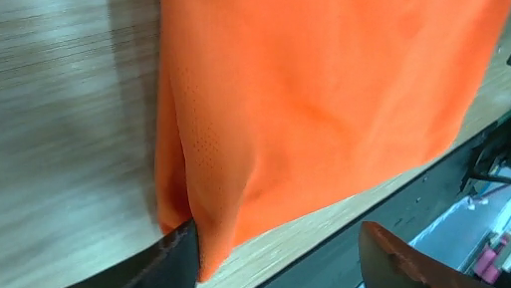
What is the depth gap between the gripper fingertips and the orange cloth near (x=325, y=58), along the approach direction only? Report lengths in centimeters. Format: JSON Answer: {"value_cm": 5}
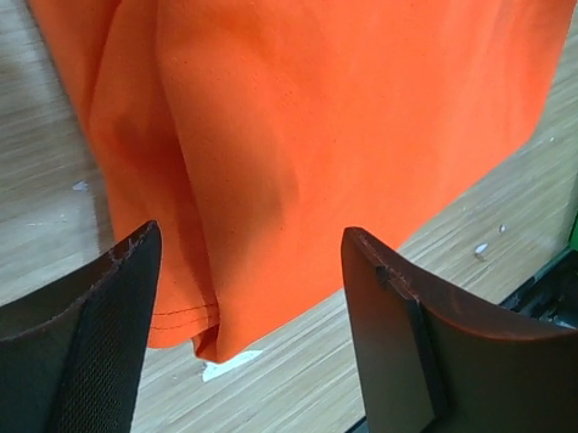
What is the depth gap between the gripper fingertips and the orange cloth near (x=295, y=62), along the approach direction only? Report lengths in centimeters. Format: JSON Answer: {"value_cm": 4}
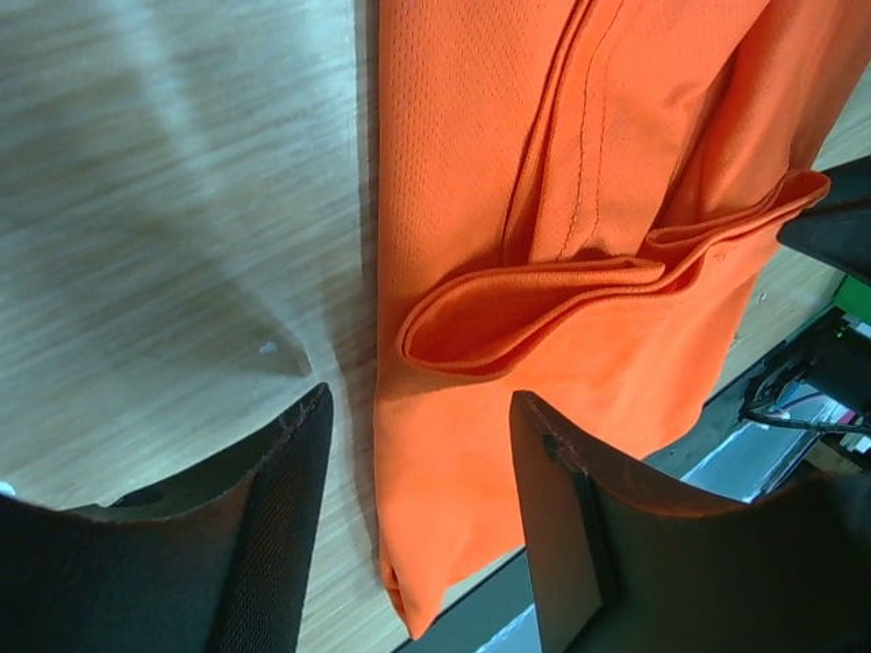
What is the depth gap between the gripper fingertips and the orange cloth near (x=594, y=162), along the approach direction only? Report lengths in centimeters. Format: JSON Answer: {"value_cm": 6}
